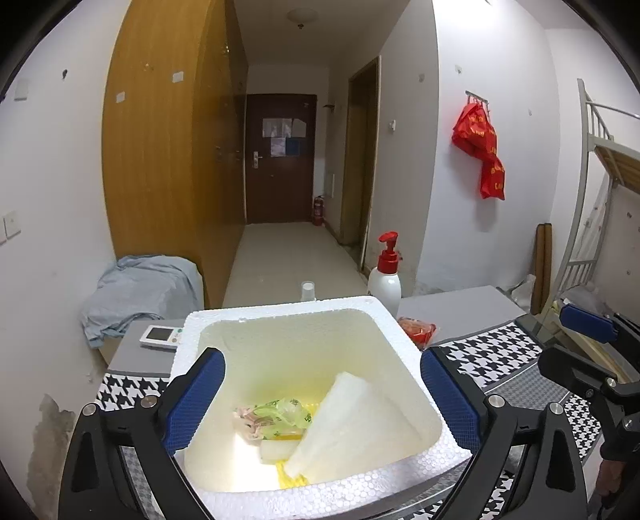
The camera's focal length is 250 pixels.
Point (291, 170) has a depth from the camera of 3.43 metres.
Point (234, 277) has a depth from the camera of 2.14 metres.
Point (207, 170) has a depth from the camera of 1.30 metres.
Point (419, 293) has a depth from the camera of 1.53 metres.
